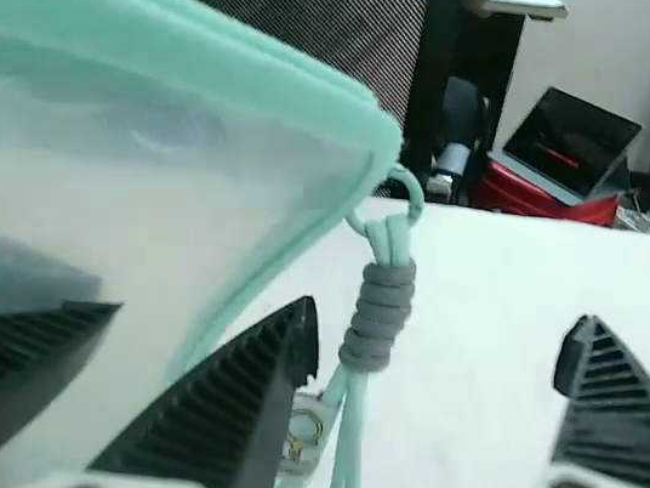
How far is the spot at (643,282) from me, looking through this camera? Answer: Measured from the camera, the spot at (643,282) is 41 cm away.
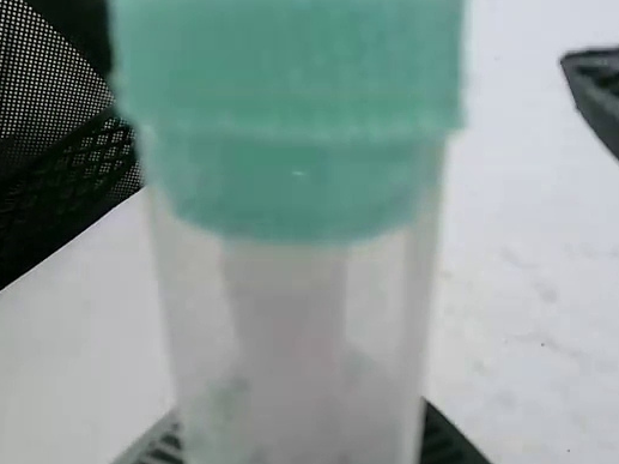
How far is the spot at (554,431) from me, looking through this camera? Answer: Measured from the camera, the spot at (554,431) is 20 cm away.
